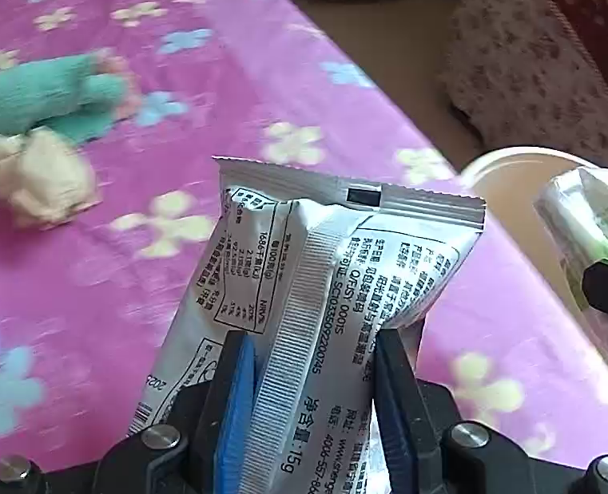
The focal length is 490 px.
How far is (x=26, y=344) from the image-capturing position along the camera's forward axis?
198 mm

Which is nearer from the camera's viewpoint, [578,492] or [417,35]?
[578,492]

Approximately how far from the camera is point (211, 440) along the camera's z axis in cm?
7.8

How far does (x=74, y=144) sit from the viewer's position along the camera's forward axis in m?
0.272

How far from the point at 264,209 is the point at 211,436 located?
7.8 cm

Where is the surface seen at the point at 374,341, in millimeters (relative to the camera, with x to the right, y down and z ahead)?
(17, 23, 116)

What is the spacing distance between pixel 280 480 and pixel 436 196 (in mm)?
93

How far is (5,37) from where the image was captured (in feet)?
1.149

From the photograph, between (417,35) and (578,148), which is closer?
(578,148)

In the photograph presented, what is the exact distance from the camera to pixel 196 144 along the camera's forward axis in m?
0.286

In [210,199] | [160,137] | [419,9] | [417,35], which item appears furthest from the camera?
[419,9]

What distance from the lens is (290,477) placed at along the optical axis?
4.34 inches

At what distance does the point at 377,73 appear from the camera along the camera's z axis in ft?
3.683

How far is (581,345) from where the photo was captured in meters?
0.229

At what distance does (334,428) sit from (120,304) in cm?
14.1

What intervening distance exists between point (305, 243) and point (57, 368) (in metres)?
0.139

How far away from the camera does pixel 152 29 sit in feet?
1.195

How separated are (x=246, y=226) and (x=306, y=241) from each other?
2.2 centimetres

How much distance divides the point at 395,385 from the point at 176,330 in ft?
0.223

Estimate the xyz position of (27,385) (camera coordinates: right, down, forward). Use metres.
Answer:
(-0.122, 0.063, 0.187)

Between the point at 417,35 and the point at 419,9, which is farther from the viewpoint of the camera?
the point at 419,9

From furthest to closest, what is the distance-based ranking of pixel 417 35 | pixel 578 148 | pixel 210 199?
1. pixel 417 35
2. pixel 578 148
3. pixel 210 199

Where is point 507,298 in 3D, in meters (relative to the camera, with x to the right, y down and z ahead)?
(0.107, 0.028, 0.243)
